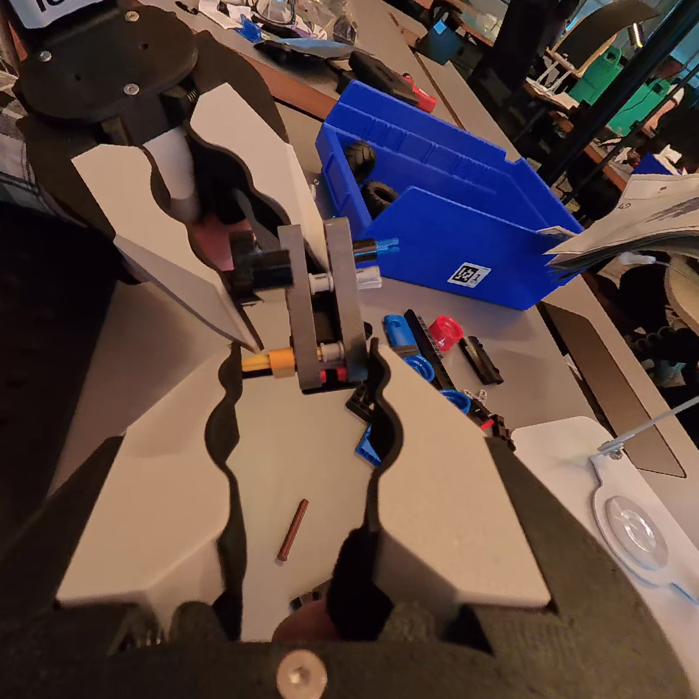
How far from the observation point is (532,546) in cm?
7.0

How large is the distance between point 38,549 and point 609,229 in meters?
0.445

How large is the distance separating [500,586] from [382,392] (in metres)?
0.053

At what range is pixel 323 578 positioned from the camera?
22.8 centimetres

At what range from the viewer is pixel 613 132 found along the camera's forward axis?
8.463 ft

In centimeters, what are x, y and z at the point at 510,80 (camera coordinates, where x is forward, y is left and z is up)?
(244.2, -80.7, 137.6)

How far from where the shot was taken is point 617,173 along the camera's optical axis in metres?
2.050

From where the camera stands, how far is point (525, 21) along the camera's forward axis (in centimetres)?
231.3

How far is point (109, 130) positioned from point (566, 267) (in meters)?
0.370

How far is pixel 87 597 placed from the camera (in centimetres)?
5.4

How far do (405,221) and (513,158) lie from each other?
69.8 centimetres

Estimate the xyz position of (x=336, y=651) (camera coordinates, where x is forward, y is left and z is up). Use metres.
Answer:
(0.049, 0.002, -0.038)

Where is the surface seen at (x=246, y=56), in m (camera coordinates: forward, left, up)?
(0.603, 0.147, 0.395)

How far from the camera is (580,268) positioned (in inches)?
15.47

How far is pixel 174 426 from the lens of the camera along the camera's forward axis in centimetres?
8.9

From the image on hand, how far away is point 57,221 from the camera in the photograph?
273 millimetres

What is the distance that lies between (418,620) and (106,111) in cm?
19.6
